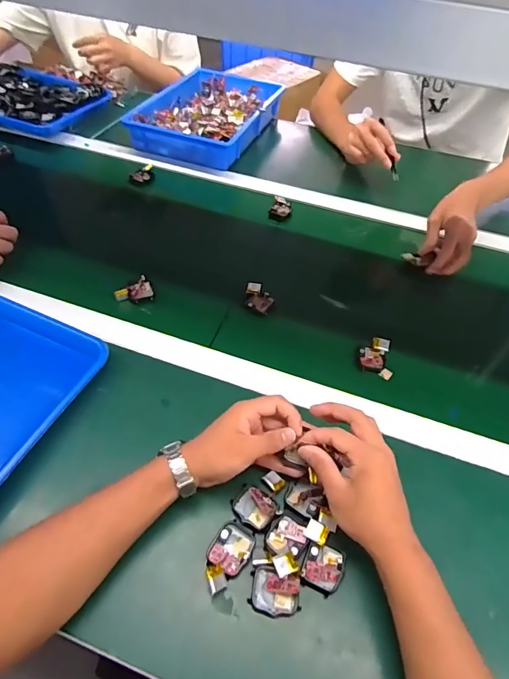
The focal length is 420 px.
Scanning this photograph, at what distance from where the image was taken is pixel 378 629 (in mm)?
381

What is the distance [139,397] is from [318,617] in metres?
0.322

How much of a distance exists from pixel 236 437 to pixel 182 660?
7.63 inches

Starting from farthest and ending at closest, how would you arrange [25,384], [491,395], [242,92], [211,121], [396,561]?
1. [242,92]
2. [211,121]
3. [25,384]
4. [491,395]
5. [396,561]

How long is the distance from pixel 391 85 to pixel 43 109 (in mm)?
788

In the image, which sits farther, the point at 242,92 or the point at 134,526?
the point at 242,92

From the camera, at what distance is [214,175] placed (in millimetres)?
831

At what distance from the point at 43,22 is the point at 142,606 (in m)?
1.328

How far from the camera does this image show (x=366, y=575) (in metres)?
0.409

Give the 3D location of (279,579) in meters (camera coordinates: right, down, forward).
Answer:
(0.023, 0.220, 0.390)

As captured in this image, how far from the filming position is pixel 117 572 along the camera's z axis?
0.396m

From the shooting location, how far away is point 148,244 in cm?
150.7

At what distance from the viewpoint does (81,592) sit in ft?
1.225

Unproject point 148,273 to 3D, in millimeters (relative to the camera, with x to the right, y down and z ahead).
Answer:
(-381, -237, 1533)

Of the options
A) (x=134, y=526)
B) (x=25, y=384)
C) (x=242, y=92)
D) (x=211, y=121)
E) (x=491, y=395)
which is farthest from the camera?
(x=242, y=92)

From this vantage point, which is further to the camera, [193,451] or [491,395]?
[491,395]

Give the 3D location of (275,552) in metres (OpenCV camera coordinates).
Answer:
(0.020, 0.208, 0.415)

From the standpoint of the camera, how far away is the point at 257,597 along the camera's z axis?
1.295ft

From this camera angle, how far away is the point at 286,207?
0.785 m

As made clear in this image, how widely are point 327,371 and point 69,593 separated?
1.381ft

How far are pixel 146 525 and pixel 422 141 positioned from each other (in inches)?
40.51

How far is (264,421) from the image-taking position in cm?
45.5

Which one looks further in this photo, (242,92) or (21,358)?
(242,92)
